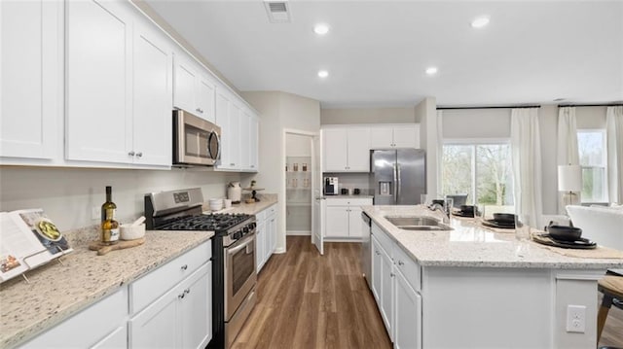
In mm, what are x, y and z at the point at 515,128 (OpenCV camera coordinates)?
(4295, -964, 5535)

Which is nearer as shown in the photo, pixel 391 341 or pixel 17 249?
pixel 17 249

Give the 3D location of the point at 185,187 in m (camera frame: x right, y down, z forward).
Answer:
(-1.38, 0.14, 2.88)

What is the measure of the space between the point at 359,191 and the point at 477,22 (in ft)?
12.1

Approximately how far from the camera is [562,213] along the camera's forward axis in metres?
5.46

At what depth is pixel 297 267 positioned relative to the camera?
3.78 metres

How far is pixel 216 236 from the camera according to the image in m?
2.00

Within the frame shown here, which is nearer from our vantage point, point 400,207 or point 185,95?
point 185,95

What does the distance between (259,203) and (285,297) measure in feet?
5.00

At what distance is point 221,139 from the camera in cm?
298

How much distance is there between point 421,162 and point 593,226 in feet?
7.90

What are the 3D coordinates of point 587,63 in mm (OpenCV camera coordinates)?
(3691, -1484, 3516)

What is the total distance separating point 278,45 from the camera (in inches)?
117

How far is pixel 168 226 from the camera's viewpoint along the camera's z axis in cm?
218

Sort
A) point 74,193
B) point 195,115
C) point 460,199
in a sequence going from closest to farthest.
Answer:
point 74,193 → point 195,115 → point 460,199

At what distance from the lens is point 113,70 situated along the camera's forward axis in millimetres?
1456

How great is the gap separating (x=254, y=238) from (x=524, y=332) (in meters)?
2.16

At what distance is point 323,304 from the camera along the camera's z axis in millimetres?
2707

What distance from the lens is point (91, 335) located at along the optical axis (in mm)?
975

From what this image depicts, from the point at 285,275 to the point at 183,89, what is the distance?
99.5 inches

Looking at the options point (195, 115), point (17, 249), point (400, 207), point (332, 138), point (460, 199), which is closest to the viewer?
point (17, 249)

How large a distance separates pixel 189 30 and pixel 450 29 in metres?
2.64

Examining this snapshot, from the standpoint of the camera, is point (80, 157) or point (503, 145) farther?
point (503, 145)
